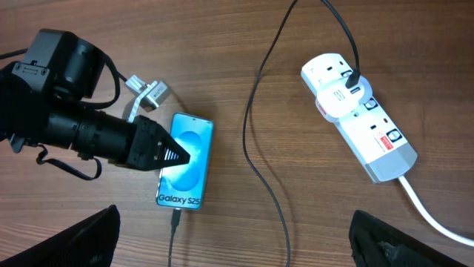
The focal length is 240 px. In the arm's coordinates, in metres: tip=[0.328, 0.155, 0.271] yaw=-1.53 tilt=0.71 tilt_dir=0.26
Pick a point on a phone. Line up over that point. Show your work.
Phone: at (180, 193)
Going straight down, the gripper lands at: (269, 203)
Offset right in the picture ~ -0.131 m
Offset up in the picture ~ 0.013 m
Picture right, in the arm's axes = (cos(yaw), sin(yaw)) = (cos(-1.53), sin(-1.53)) = (0.041, -0.999)
Picture up, in the arm's axes = (-sin(yaw), cos(yaw)) = (0.999, 0.041)
Move = offset right * picture right + offset up * picture up = -0.131 * (0.041, -0.999) + 0.013 * (0.999, 0.041) = (0.008, 0.131) m
Goal = tip + move = (0.328, 0.155) + (0.008, 0.131) = (0.336, 0.286) m
Distance to move = sqrt(0.008**2 + 0.131**2) = 0.131 m
Lined up already (within 0.02 m)? 0.131 >= 0.02, so no
